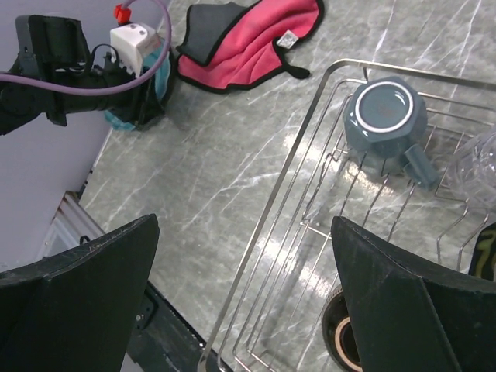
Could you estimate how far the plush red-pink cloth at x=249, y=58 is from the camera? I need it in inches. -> 20.2
